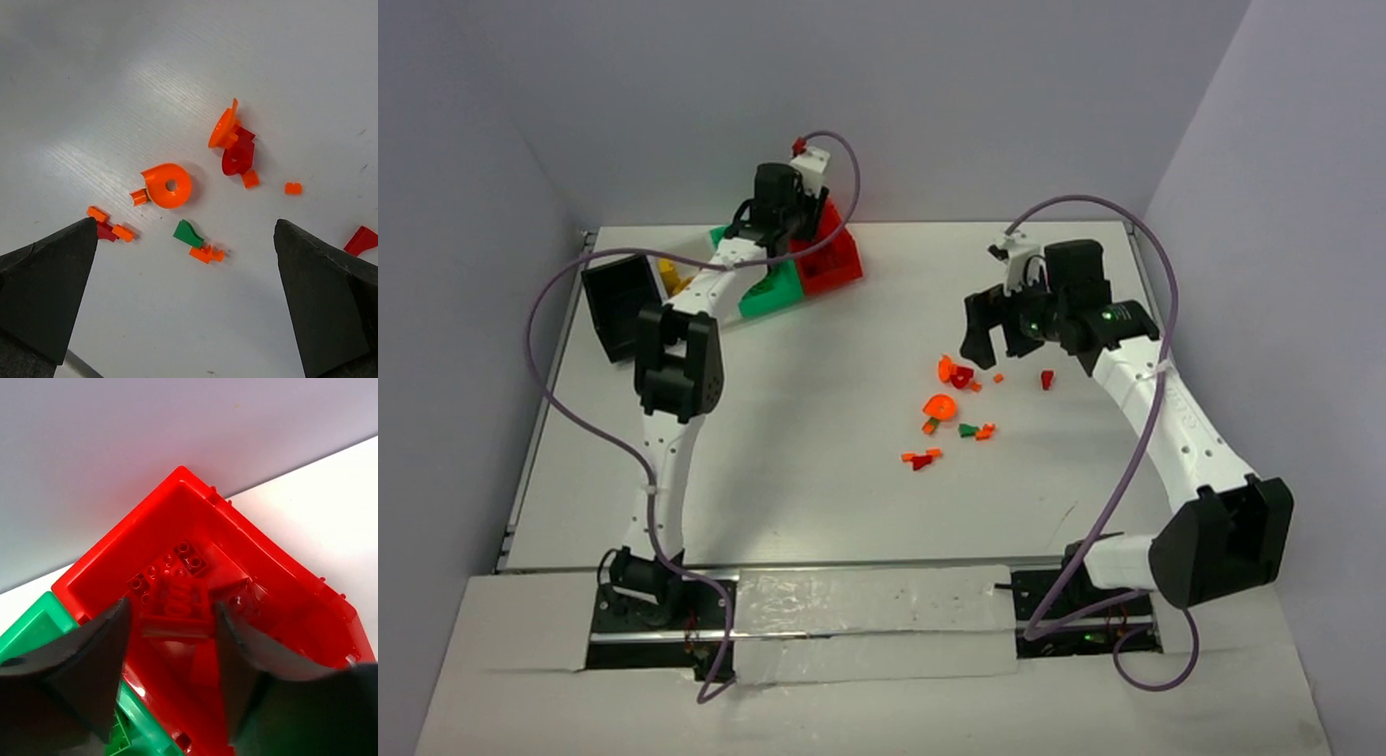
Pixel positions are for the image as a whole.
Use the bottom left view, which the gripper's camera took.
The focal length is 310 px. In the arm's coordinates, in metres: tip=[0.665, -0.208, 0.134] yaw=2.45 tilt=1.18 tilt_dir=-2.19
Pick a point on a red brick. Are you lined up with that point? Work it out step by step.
Red brick: at (175, 598)
Going straight down, the gripper lands at: (171, 605)
Gap right in the image: about 0.002 m
Gap up in the image: about 0.003 m
Image right, in the arm's axes = (cos(yaw), sin(yaw)) = (cos(2.45), sin(2.45)) = (-0.770, 0.638)
Image up, in the arm's axes = (-sin(yaw), cos(yaw)) = (-0.638, -0.770)
Move = gap right * image right + gap up * image up = 0.002 * (-0.770, 0.638) + 0.003 * (-0.638, -0.770) = (-0.003, -0.001) m
Goal = tip + move = (0.665, -0.208) + (-0.003, -0.001) = (0.662, -0.209) m
Distance to move = sqrt((-0.003)^2 + (-0.001)^2) = 0.003 m
Lined up (within 0.02 m)? 0.003 < 0.02, so yes
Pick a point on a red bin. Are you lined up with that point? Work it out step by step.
Red bin: at (280, 575)
Going straight down, the gripper lands at: (171, 605)
Gap right in the image: about 0.058 m
Gap up in the image: about 0.024 m
Image right, in the arm's axes = (cos(yaw), sin(yaw)) = (cos(2.45), sin(2.45)) = (-0.770, 0.638)
Image up, in the arm's axes = (-sin(yaw), cos(yaw)) = (-0.638, -0.770)
Move = gap right * image right + gap up * image up = 0.058 * (-0.770, 0.638) + 0.024 * (-0.638, -0.770) = (-0.060, 0.019) m
Goal = tip + move = (0.665, -0.208) + (-0.060, 0.019) = (0.605, -0.189) m
Distance to move = sqrt((-0.060)^2 + 0.019^2) = 0.063 m
Lined up (within 0.02 m)? 0.063 >= 0.02, so no
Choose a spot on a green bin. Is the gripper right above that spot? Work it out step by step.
Green bin: at (24, 634)
Going straight down, the gripper lands at: (171, 605)
Gap right in the image: about -0.106 m
Gap up in the image: about -0.011 m
Image right, in the arm's axes = (cos(yaw), sin(yaw)) = (cos(2.45), sin(2.45)) = (-0.770, 0.638)
Image up, in the arm's axes = (-sin(yaw), cos(yaw)) = (-0.638, -0.770)
Move = gap right * image right + gap up * image up = -0.106 * (-0.770, 0.638) + (-0.011) * (-0.638, -0.770) = (0.089, -0.059) m
Goal = tip + move = (0.665, -0.208) + (0.089, -0.059) = (0.754, -0.267) m
Distance to move = sqrt(0.089^2 + (-0.059)^2) = 0.107 m
Lined up (within 0.02 m)? 0.107 >= 0.02, so no
